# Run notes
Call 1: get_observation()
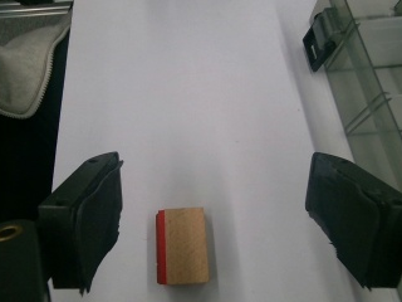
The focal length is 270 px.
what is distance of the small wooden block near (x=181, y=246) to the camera 0.132 m
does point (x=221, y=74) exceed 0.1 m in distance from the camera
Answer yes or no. Yes
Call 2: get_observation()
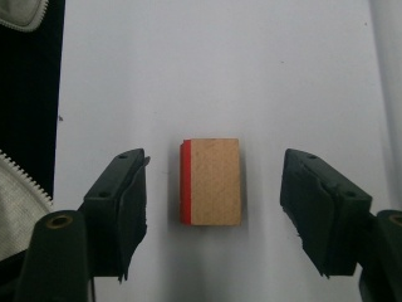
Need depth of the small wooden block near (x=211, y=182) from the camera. 0.112 m
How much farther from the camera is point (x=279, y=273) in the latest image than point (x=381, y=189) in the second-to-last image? 0.048 m
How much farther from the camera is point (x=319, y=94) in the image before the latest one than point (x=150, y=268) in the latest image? 0.060 m
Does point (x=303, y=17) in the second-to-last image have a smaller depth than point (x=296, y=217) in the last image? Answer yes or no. No
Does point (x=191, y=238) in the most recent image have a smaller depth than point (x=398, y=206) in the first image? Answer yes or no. No
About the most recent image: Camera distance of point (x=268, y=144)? 0.130 m
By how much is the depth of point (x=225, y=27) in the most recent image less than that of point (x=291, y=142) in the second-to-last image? 0.030 m
